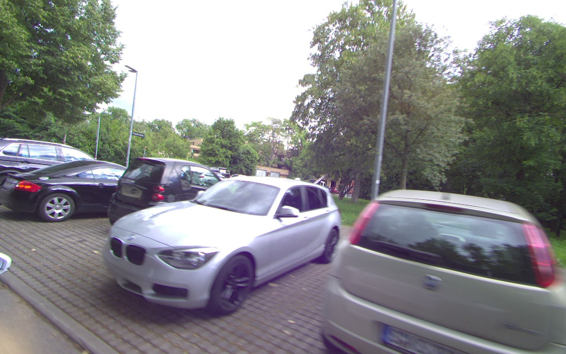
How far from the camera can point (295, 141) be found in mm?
73443

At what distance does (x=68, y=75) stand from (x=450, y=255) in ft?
46.4

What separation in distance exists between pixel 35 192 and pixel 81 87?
897cm

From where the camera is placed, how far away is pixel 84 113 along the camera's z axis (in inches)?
581

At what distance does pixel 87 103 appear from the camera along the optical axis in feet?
40.0

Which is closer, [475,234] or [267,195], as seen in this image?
[475,234]

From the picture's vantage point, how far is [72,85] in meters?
13.1

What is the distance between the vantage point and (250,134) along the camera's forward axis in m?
77.8

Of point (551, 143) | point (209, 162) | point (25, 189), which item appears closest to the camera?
point (25, 189)

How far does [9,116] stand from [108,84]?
26059 mm

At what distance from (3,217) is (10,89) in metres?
10.3

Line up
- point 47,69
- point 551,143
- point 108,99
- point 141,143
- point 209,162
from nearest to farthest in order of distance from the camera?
point 47,69 → point 108,99 → point 551,143 → point 141,143 → point 209,162

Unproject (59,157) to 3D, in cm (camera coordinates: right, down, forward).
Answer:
(-646, -76, 836)

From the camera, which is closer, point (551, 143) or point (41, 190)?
point (41, 190)

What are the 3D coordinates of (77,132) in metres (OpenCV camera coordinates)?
(-22.19, -5.41, 31.30)

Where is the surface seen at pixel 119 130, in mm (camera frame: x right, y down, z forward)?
(-21708, -6922, 38414)

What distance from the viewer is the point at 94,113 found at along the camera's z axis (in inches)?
504

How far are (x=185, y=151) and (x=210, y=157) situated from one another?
19.4 metres

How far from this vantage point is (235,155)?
47416 mm

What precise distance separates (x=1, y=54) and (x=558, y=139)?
2360cm

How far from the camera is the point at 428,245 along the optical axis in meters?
3.15

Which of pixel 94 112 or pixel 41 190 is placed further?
pixel 94 112

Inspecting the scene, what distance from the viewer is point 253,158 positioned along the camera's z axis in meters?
50.8
